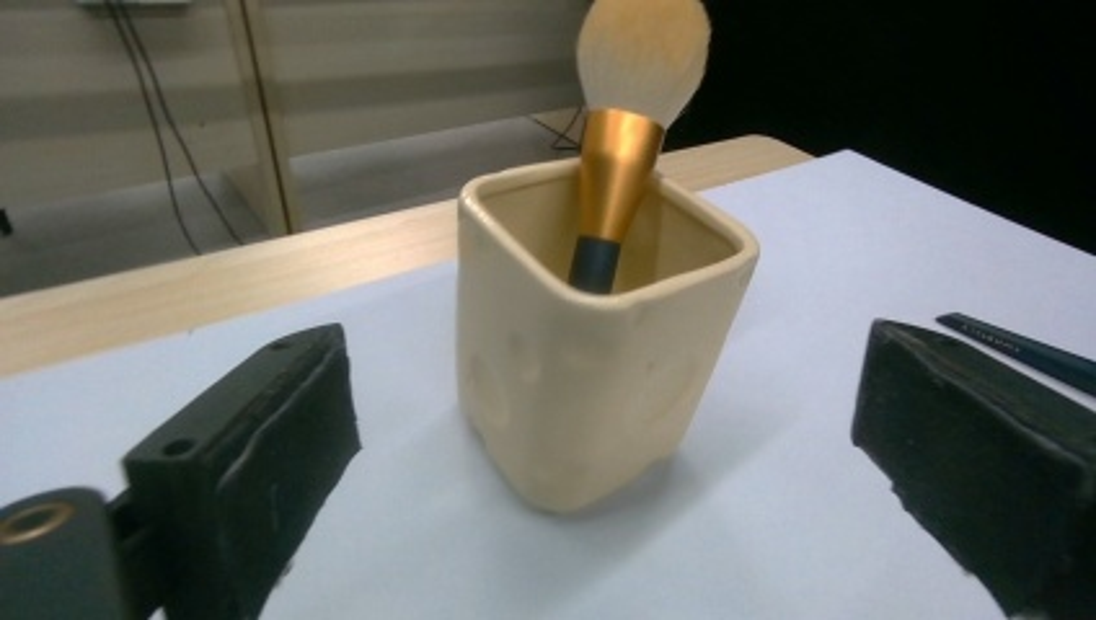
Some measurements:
- If a waterline drawn on the image rose steadily from its bottom edge, which of the gold ferrule or the cup would it reach last? Format: JSON
- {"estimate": "the gold ferrule"}
- Treating the picture as a map oriented with north at the top, which is further south: the cup or the gold ferrule? Format: JSON
- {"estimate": "the cup"}
